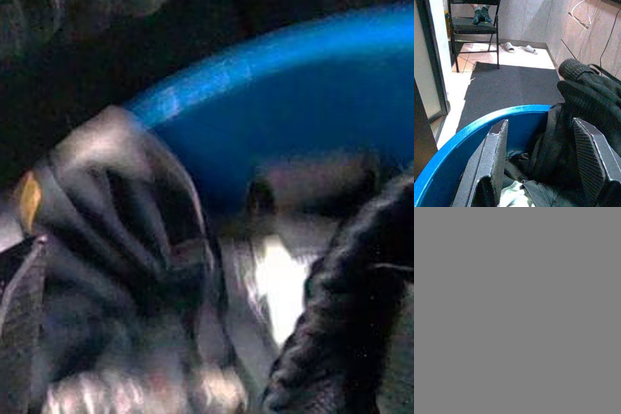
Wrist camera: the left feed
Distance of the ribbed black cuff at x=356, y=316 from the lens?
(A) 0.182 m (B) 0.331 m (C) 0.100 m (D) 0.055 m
(C)
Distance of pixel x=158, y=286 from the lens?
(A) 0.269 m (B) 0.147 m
(A)
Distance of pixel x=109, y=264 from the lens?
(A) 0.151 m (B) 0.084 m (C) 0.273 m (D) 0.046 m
(C)
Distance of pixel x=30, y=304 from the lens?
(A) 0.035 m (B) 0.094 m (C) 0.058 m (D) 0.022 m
(B)
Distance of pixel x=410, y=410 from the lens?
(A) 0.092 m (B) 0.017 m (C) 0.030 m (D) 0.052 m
(A)
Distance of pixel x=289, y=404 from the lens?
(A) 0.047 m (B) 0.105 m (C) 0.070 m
(B)
